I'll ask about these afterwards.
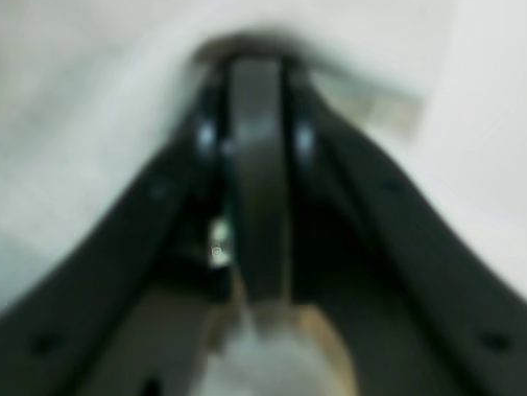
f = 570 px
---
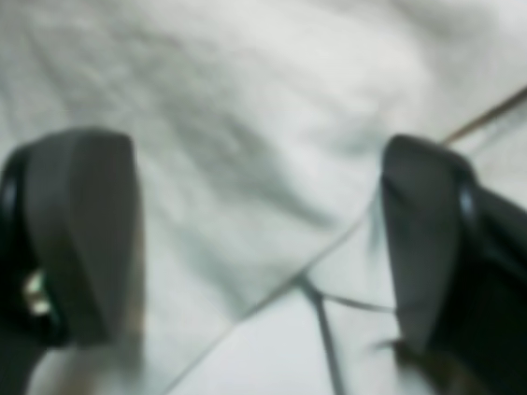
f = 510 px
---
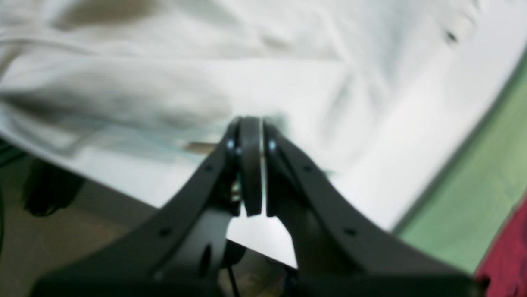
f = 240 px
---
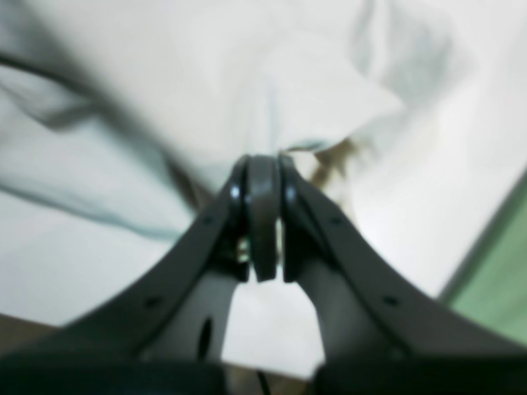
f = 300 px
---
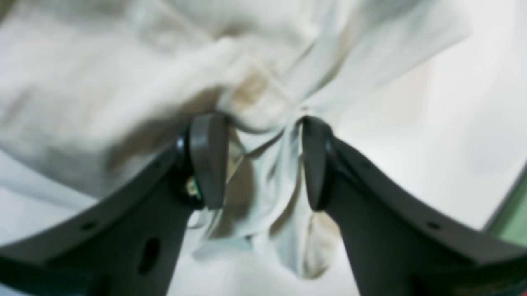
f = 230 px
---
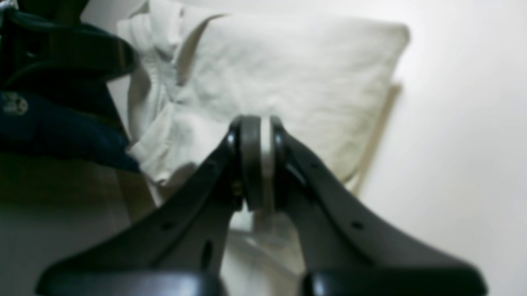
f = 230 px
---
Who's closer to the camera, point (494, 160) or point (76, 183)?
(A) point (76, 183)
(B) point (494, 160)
(B)
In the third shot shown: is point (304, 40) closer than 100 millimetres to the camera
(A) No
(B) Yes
(A)
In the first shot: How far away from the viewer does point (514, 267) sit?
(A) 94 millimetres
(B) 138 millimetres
(B)
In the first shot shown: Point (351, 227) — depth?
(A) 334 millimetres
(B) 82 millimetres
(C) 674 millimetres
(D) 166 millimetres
(B)
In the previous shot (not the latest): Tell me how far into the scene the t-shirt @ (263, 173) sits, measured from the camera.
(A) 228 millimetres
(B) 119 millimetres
(B)
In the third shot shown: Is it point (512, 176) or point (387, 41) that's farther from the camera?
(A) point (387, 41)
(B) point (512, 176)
(B)
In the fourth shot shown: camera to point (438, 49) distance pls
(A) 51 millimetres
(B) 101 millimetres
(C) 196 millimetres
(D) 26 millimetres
(C)
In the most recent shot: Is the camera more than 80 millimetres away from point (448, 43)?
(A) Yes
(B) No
(A)
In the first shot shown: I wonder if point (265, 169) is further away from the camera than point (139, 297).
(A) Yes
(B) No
(A)
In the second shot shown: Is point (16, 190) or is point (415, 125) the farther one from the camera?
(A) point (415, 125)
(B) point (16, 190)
(A)
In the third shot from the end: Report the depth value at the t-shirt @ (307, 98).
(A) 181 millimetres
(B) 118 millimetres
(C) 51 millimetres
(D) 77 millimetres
(A)
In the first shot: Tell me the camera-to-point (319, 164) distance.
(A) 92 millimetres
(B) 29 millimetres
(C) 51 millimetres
(A)
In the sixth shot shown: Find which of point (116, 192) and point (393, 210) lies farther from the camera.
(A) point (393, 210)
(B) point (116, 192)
(B)
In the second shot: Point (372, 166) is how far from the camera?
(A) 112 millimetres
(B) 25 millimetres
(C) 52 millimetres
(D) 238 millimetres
(A)
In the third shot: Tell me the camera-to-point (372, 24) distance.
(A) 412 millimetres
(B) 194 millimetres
(B)
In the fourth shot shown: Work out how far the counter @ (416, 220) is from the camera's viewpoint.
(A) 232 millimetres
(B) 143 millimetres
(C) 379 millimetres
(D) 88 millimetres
(A)
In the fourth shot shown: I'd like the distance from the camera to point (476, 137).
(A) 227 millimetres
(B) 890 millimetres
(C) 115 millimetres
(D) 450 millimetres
(A)
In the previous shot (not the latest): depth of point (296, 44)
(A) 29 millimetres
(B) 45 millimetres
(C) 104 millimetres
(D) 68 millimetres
(C)
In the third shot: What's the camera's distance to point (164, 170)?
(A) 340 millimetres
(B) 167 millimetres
(B)
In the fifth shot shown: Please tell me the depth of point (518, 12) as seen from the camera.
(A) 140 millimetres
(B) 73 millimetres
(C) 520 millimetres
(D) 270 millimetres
(A)
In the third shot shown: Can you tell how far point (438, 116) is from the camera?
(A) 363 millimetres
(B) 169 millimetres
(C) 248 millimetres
(C)
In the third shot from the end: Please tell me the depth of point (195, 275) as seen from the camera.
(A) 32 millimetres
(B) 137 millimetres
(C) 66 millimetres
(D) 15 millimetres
(C)
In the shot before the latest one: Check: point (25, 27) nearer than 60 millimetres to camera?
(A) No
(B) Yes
(A)
